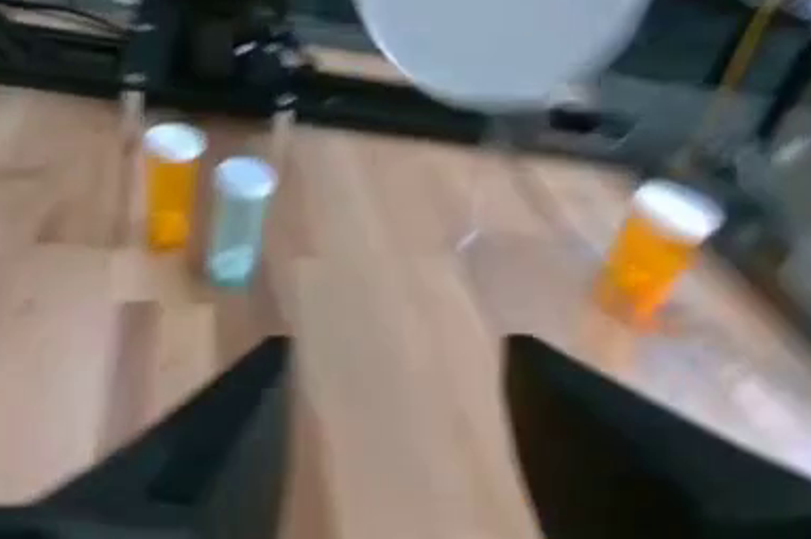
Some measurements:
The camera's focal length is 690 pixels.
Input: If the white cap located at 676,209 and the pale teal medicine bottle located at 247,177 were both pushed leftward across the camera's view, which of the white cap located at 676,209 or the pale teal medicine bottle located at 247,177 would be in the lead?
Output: The pale teal medicine bottle.
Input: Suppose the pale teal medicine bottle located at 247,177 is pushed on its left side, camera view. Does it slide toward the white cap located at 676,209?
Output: Yes.
